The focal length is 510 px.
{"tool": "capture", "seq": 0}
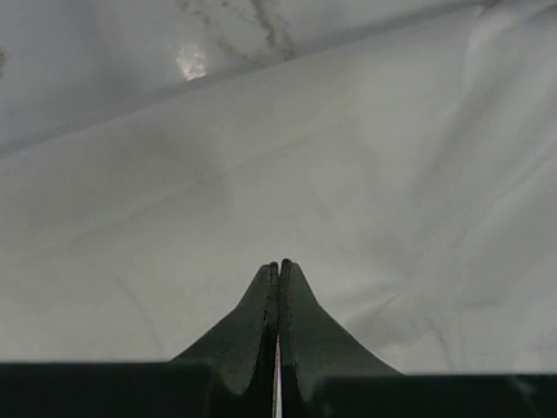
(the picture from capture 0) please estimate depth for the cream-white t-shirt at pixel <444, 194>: 22 cm
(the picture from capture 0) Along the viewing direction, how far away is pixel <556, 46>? 21 cm
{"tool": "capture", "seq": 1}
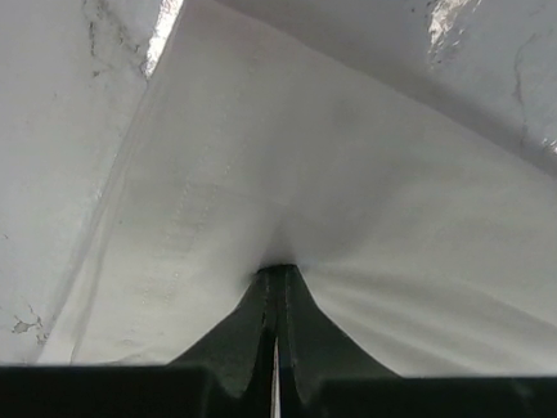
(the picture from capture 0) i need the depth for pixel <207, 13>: 15 cm
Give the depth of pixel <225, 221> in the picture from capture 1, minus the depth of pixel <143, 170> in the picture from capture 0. -3 cm
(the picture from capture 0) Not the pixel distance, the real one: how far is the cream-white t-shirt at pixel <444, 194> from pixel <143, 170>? 13 cm
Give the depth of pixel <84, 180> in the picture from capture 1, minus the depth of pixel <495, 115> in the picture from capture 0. -8 cm
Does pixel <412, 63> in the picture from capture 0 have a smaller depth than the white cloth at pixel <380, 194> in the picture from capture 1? no
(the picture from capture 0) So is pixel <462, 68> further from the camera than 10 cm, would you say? yes
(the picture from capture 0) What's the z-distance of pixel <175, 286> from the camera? 19 cm
